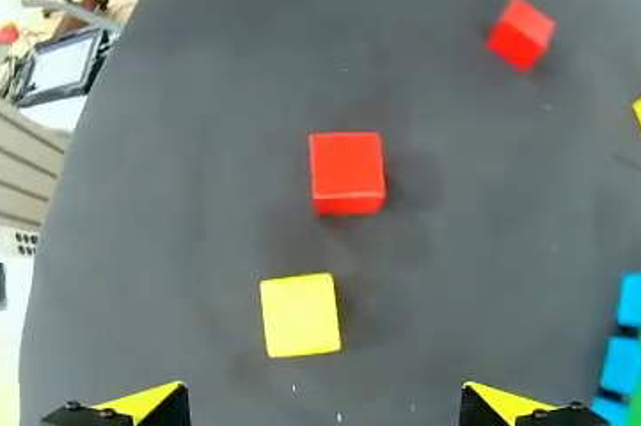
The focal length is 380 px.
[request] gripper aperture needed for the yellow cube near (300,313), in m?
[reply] 0.030 meters.
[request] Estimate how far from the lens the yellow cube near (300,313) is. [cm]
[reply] 14.6 centimeters.
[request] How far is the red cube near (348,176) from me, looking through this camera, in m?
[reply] 0.154 meters.
